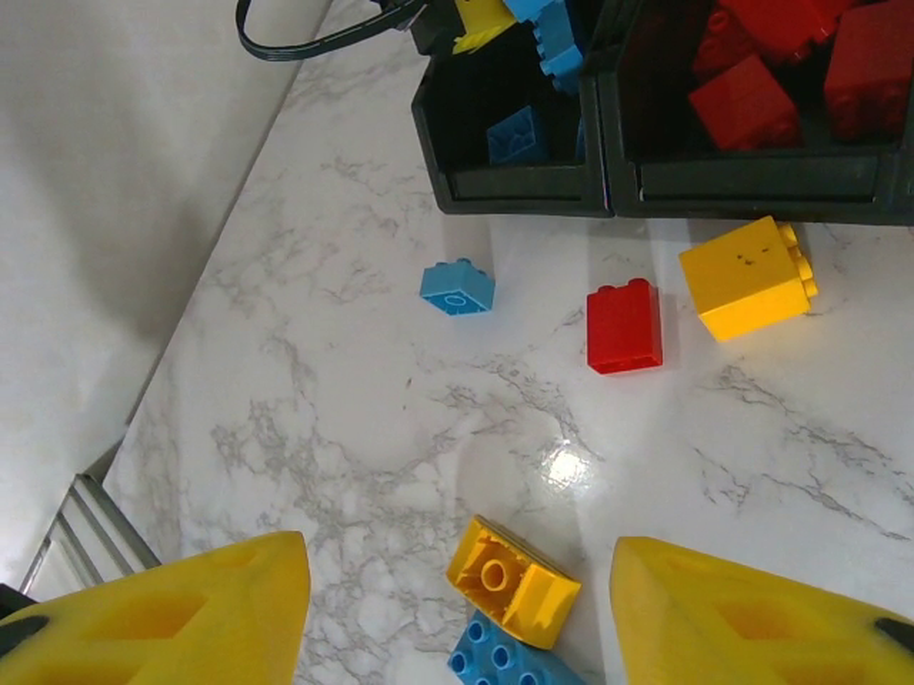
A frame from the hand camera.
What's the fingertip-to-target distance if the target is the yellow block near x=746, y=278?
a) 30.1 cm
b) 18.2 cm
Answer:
b)
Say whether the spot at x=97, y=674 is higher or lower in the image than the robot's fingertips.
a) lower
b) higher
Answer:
a)
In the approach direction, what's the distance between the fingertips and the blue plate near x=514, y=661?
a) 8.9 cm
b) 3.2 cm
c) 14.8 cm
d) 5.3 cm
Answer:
a)
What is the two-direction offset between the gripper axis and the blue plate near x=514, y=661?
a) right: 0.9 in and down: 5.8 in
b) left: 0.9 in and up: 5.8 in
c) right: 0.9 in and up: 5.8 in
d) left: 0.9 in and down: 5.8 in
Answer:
a)
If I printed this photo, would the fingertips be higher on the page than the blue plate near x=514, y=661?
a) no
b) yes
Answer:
b)
